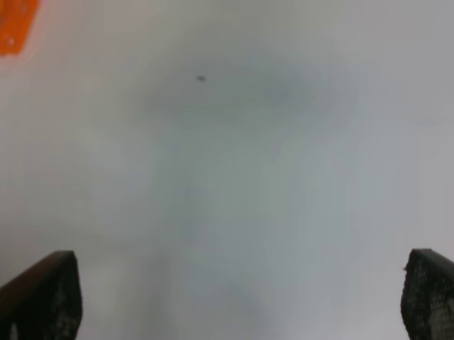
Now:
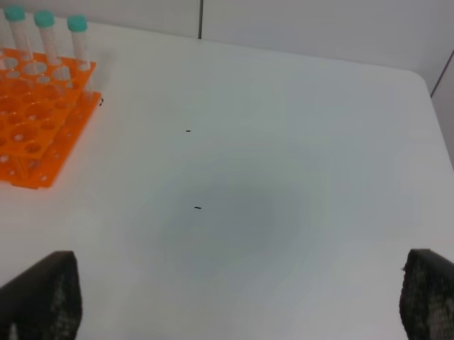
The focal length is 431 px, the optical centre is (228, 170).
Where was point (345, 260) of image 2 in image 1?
[369, 140]
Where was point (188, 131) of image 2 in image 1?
out of view
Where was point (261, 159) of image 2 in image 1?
[274, 10]
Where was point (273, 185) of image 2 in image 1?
[288, 47]
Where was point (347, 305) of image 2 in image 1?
[366, 192]
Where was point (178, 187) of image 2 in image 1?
[172, 53]
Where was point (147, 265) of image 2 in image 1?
[142, 153]
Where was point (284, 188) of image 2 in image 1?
[301, 51]
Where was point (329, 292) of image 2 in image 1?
[347, 178]
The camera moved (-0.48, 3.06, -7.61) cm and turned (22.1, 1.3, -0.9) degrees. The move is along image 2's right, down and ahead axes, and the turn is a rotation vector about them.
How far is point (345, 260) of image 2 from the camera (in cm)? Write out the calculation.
Match in image 1: (369, 140)
Lens distortion: small
Corrected for the turn = (369, 140) rotated by (-22.1, -1.3, 0.9) degrees = (364, 313)
Shift in y = 313 − 260 = 53 px
Pixels from centre = 313 − 170 = 143 px
Depth = (focal length × move down − pixels from centre × move ahead) / shift = (431 × 3.06 − 143 × (-7.61)) / 53 = (1318.86 − (-1088.23)) / 53 = 2407.09 / 53 = 45.4 cm
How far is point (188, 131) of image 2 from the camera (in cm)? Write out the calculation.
Match in image 1: out of view, so can't triangulate
Estimated depth ≈ 55.7 cm
